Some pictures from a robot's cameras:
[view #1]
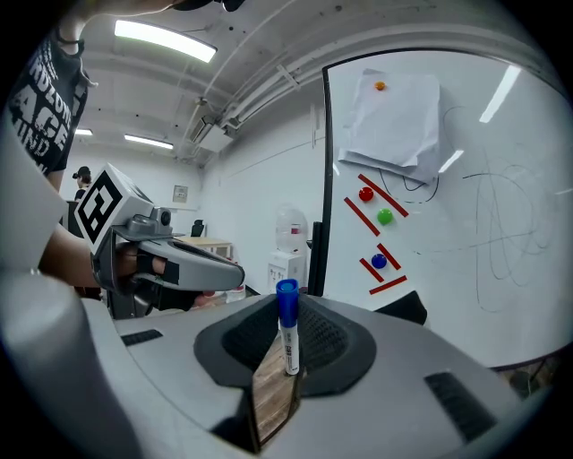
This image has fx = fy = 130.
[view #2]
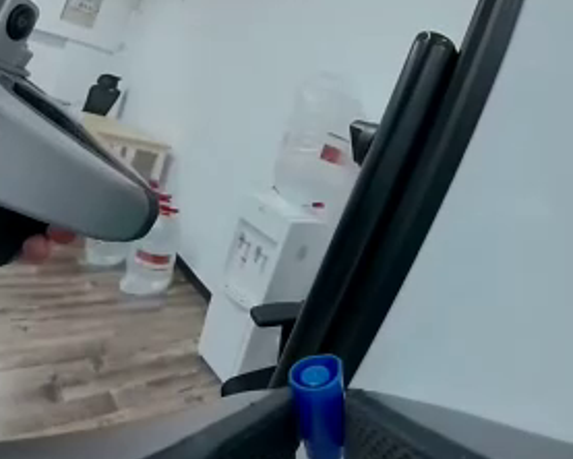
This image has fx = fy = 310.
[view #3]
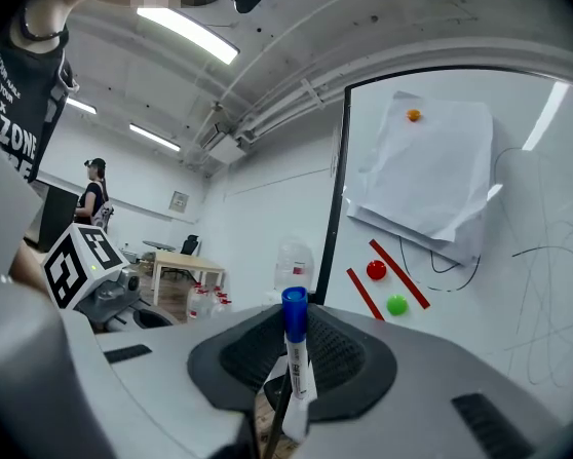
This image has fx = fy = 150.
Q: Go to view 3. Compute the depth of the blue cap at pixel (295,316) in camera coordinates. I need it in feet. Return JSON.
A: {"value_ft": 0.3}
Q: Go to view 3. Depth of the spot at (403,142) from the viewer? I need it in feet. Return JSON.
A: {"value_ft": 0.7}
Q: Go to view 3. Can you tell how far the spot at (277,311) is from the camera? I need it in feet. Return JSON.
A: {"value_ft": 0.3}
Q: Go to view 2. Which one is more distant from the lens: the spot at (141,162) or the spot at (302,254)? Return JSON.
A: {"value": "spot at (141,162)"}
